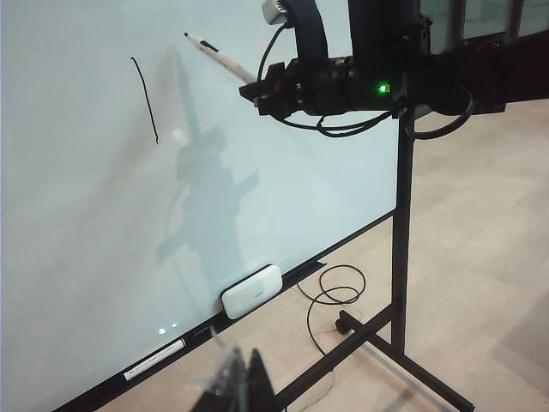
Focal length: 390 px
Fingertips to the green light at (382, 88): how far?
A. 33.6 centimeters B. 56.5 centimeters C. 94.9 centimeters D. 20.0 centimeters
A.
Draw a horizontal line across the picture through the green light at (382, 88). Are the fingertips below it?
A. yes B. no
A.
